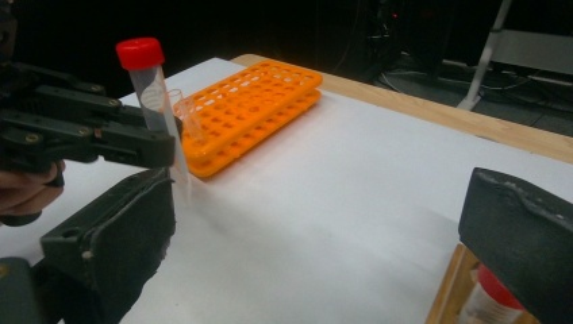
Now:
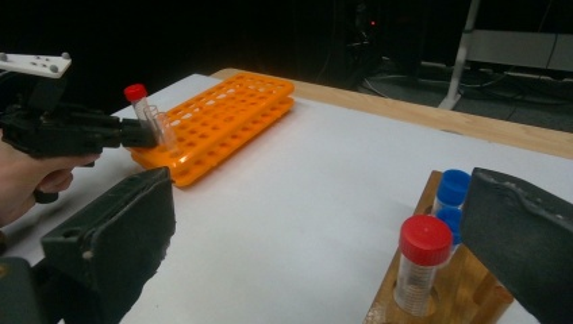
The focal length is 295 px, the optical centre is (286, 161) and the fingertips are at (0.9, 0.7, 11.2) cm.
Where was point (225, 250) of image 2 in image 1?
[246, 249]
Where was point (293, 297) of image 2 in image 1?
[321, 307]
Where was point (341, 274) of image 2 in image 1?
[372, 286]
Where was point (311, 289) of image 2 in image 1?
[340, 300]
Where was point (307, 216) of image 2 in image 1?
[334, 219]
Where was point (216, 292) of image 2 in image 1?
[238, 294]
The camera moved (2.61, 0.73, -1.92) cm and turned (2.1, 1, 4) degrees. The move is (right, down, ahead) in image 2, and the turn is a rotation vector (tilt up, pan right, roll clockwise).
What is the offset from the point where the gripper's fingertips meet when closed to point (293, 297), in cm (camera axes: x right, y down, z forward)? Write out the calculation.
Same point in image 1: (321, 307)
Lens distortion: small
With the camera's turn undone = (321, 307) rotated by (-2.1, -1, -4) degrees = (327, 318)
Disparity in x = 327 − 293 = 34 px
Pixels from centre = 327 − 286 = 41 px
Depth = (focal length × move right − pixels from centre × move ahead) ÷ disparity = (295 × 2.61 − 41 × (-1.92)) ÷ 34 = (769.95 − (-78.72)) ÷ 34 = 848.67 ÷ 34 = 25.0 cm
Right of the camera = (x − centre x) × depth ÷ focal length = (293 − 286) × 25.0 ÷ 295 = 0.6 cm
Down from the camera = (y − centre y) × depth ÷ focal length = (297 − 161) × 25.0 ÷ 295 = 11.5 cm
Offset = (right, down, depth) − fingertips = (0.6, 11.5, 25.0) − (0.9, 0.7, 11.2) = (-0.3, 10.8, 13.8) cm
Between the fingers? no
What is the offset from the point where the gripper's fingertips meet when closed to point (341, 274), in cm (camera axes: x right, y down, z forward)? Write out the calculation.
Same point in image 1: (372, 286)
Lens distortion: small
With the camera's turn undone = (372, 286) rotated by (-2.1, -1, -4) degrees = (377, 292)
Disparity in x = 377 − 341 = 36 px
Pixels from centre = 377 − 286 = 91 px
Depth = (focal length × move right − pixels from centre × move ahead) ÷ disparity = (295 × 2.61 − 91 × (-1.92)) ÷ 36 = (769.95 − (-174.72)) ÷ 36 = 944.67 ÷ 36 = 26.2 cm
Right of the camera = (x − centre x) × depth ÷ focal length = (341 − 286) × 26.2 ÷ 295 = 4.9 cm
Down from the camera = (y − centre y) × depth ÷ focal length = (274 − 161) × 26.2 ÷ 295 = 10.0 cm
Offset = (right, down, depth) − fingertips = (4.9, 10.0, 26.2) − (0.9, 0.7, 11.2) = (4.0, 9.3, 15.0) cm
Between the fingers? no
